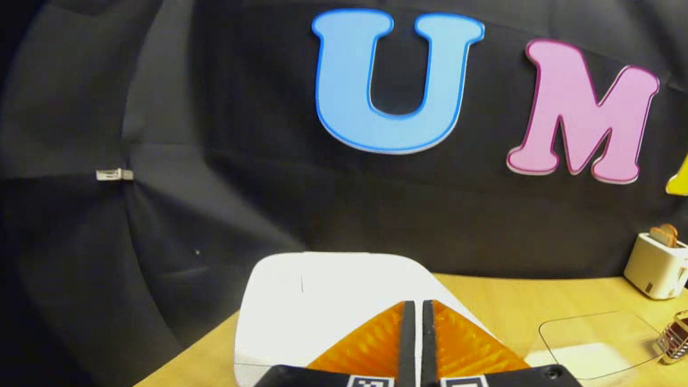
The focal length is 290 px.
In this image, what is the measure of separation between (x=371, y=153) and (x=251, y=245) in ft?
1.60

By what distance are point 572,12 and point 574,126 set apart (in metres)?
0.28

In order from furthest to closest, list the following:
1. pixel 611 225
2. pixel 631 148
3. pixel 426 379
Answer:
1. pixel 611 225
2. pixel 631 148
3. pixel 426 379

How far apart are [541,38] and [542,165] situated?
0.30 m

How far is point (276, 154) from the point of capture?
65.6 centimetres

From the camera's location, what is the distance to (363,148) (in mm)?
566

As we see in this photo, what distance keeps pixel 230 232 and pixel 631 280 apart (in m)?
1.22

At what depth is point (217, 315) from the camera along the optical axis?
79.8cm

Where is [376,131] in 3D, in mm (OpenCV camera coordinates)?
(60, -135, 537)

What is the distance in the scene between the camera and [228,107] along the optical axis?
2.135 ft

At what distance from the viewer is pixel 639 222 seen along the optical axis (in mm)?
445

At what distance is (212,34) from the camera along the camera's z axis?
1.929ft

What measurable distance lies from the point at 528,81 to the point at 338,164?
43.8 centimetres

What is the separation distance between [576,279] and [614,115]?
54.4 centimetres

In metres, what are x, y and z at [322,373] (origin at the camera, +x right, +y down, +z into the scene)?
(-0.012, 0.067, 0.077)

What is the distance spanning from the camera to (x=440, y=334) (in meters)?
0.11

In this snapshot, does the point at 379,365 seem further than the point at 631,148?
No

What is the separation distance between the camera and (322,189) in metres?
0.66

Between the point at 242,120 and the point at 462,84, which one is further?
the point at 242,120

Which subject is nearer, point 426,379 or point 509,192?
point 426,379

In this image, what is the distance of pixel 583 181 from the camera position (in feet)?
1.51

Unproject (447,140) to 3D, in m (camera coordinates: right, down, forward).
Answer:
(0.197, -0.116, 0.517)

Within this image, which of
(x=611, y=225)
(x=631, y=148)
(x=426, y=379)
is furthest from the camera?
(x=611, y=225)
